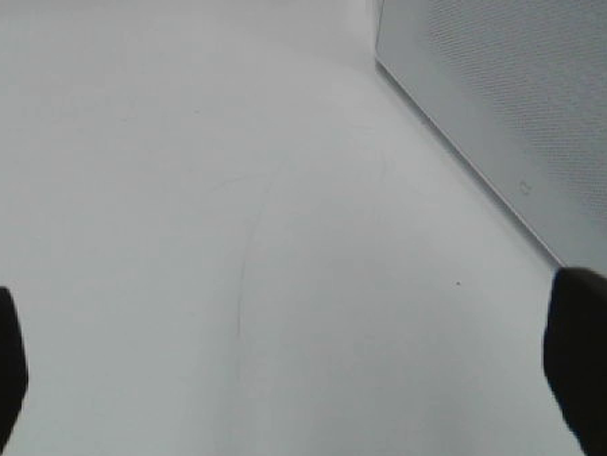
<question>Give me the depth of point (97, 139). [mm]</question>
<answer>Around 482 mm.</answer>
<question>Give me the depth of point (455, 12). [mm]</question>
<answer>Around 418 mm.</answer>
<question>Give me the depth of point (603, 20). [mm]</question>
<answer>Around 312 mm.</answer>
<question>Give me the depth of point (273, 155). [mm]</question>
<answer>Around 477 mm.</answer>
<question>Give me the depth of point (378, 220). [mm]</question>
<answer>Around 445 mm.</answer>
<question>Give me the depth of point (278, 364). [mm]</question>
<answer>Around 385 mm.</answer>
